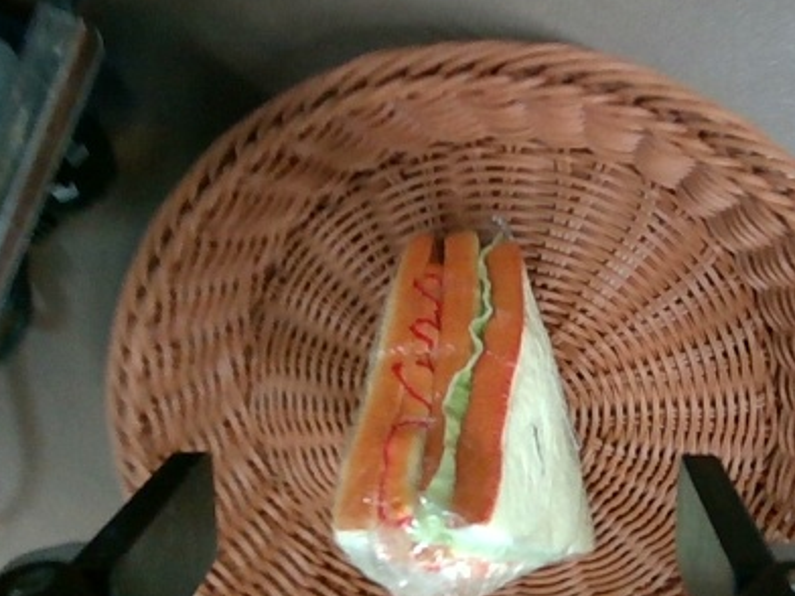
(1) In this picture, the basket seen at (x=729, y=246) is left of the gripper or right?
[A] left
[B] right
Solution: B
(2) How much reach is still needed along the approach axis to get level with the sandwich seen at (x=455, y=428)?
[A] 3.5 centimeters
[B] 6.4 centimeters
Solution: B
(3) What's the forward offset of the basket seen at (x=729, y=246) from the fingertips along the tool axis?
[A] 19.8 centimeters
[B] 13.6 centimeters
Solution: B
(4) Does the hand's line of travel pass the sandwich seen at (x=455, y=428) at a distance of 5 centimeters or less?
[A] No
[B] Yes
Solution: B
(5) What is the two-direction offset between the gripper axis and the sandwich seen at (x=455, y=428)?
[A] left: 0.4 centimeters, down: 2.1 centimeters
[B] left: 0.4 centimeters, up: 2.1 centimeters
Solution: A
